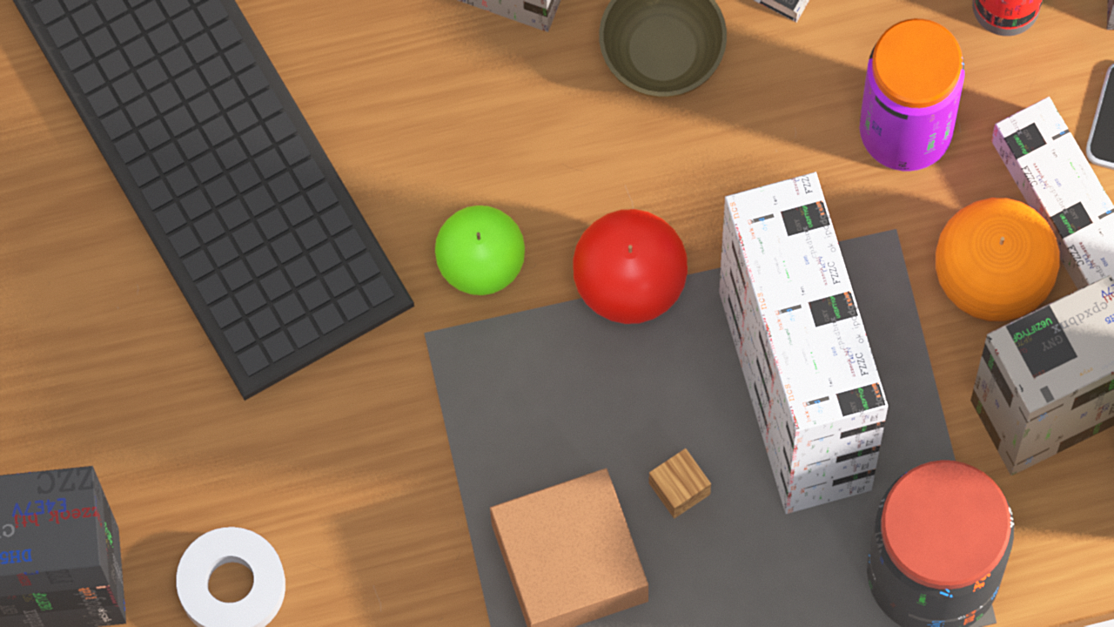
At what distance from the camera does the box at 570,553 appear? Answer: 326 cm
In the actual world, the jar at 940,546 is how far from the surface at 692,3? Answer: 45 cm
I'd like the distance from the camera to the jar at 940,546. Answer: 317 cm
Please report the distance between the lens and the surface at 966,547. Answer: 317 cm
